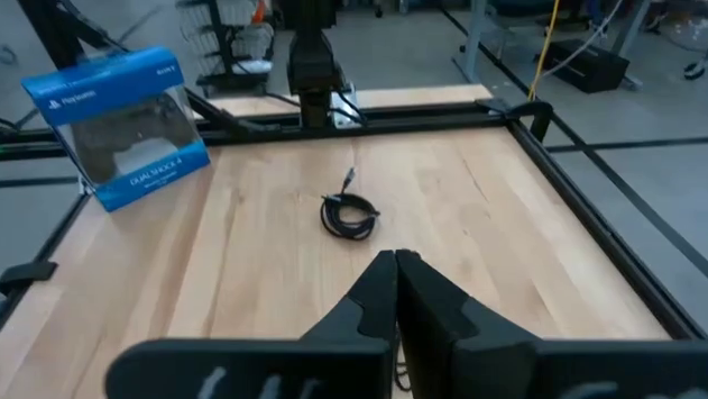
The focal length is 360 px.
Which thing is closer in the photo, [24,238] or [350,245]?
[350,245]

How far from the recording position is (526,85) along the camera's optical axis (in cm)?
260.9

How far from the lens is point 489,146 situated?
633 millimetres

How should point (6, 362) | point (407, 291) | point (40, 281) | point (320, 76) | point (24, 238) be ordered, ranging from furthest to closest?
point (24, 238) → point (320, 76) → point (40, 281) → point (6, 362) → point (407, 291)

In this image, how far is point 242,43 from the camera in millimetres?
2595

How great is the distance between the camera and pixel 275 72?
2.763 meters

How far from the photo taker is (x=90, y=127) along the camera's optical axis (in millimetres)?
464

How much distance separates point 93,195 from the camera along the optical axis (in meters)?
0.560

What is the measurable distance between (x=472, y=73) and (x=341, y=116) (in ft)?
7.610

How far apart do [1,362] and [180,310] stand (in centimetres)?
17.1

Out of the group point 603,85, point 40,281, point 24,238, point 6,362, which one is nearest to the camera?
point 6,362

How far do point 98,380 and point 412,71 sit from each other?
2789 mm

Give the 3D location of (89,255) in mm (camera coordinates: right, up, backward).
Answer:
(-344, -73, -467)

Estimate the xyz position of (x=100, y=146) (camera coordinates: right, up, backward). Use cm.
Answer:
(-34.2, 7.1, -48.6)

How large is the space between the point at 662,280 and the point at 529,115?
3.929 ft

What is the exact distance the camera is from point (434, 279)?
0.082 meters

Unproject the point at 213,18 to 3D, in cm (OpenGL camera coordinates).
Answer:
(-89.4, 115.2, -230.3)

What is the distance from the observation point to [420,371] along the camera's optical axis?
0.077 m

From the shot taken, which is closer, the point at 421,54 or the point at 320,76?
the point at 320,76

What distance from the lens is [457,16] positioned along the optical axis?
3.810 meters

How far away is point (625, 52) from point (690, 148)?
108.5cm

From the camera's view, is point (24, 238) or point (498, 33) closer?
point (24, 238)

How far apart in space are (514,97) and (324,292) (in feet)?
8.174
